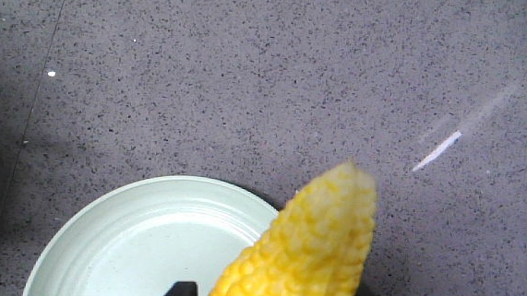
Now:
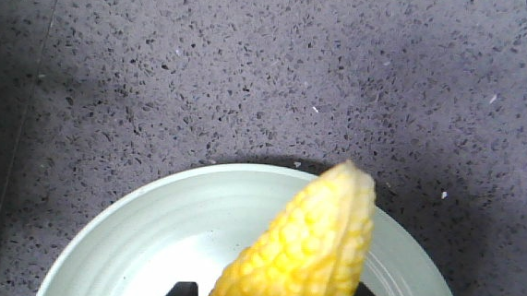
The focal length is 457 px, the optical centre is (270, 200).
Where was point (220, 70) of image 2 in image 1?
[147, 129]
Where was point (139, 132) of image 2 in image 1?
[95, 171]
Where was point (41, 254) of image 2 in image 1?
[25, 260]
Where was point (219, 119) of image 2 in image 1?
[149, 159]
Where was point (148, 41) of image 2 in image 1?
[99, 116]
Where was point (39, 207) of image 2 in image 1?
[24, 228]
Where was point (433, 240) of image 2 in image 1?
hidden
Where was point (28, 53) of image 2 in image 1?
[16, 129]
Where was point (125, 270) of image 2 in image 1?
[91, 259]
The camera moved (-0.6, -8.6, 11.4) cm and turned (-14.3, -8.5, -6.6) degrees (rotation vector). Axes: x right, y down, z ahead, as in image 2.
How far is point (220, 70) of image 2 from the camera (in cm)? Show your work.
Match in image 1: (147, 129)
Lens distortion: small
With the camera's turn undone = (147, 129) rotated by (14.3, 8.5, 6.6) degrees = (227, -2)
Shift in y = -2 − 70 = -72 px
Pixels from centre = -2 − 200 = -202 px
Depth = (focal length × move down − pixels from centre × move ahead) / shift = (457 × (-8.6) − (-202) × 11.4) / (-72) = (-3930.2 − (-2302.8)) / (-72) = -1627.4 / (-72) = 22.6 cm
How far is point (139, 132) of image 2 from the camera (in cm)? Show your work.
Match in image 1: (95, 171)
Lens distortion: small
With the camera's turn undone = (95, 171) rotated by (14.3, 8.5, 6.6) degrees = (173, 39)
Shift in y = 39 − 132 = -93 px
Pixels from centre = 39 − 200 = -161 px
Depth = (focal length × move down − pixels from centre × move ahead) / shift = (457 × (-8.6) − (-161) × 11.4) / (-93) = (-3930.2 − (-1835.4)) / (-93) = -2094.8 / (-93) = 22.5 cm
